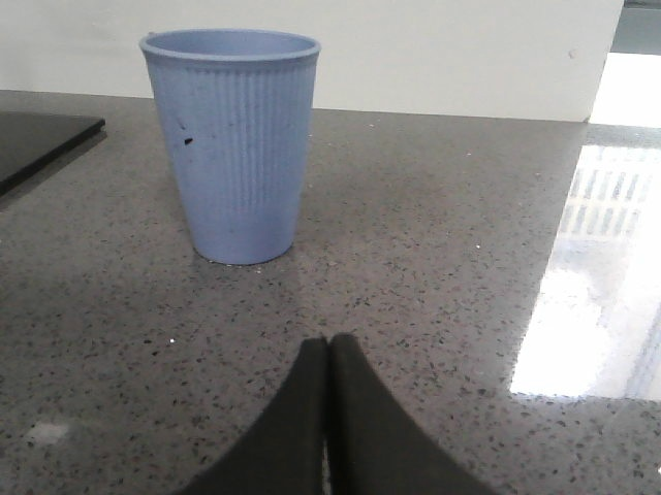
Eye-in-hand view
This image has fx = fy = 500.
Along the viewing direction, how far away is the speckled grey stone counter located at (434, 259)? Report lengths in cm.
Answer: 28
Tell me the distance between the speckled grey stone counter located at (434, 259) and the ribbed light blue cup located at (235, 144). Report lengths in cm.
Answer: 13
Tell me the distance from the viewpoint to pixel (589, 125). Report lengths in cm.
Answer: 52
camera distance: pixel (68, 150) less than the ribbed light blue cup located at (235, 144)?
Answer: Nope
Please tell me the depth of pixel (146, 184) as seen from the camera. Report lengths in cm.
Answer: 36
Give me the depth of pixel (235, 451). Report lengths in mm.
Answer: 68
